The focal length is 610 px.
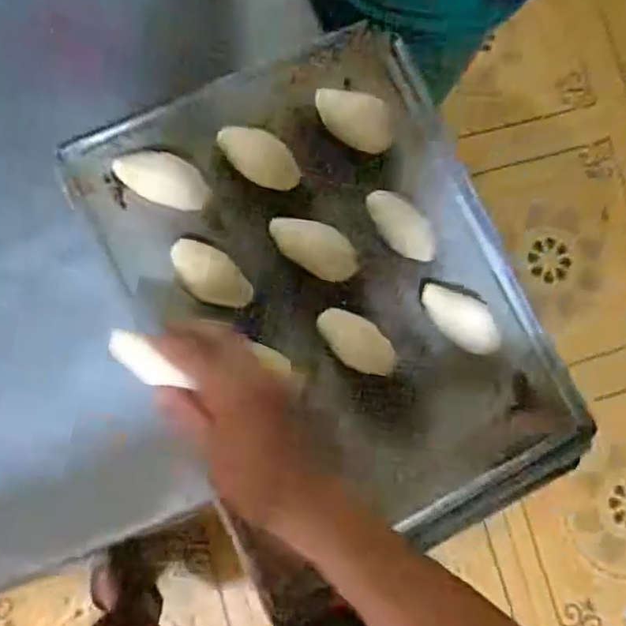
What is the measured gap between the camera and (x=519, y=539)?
1367mm

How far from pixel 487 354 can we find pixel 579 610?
1.06 metres

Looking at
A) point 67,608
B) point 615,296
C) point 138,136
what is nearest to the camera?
point 138,136

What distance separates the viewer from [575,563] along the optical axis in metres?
1.36

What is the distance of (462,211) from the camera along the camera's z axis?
59.6cm

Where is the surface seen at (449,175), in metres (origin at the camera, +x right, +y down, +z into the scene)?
(0.134, -0.134, 0.600)

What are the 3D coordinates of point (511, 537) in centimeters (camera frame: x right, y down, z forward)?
(44.6, 50.4, 136.7)

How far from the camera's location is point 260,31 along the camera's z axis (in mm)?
673

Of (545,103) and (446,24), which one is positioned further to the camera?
(545,103)

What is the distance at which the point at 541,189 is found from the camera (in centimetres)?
157.2

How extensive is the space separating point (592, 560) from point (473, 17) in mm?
1155

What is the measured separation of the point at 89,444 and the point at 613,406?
1.24 m

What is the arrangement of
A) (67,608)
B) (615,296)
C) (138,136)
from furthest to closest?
(615,296), (67,608), (138,136)

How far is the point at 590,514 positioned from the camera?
137.9 cm

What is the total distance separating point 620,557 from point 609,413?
33.1 centimetres

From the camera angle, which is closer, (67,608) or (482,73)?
(67,608)

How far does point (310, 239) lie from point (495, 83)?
1.22 m

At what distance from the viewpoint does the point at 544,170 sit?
5.116 feet

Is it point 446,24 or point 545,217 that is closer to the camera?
point 446,24

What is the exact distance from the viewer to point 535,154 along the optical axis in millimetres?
1554

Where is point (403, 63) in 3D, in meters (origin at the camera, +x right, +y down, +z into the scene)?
(0.091, -0.249, 0.615)

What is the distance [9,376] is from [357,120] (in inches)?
19.16

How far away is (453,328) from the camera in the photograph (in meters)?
0.57
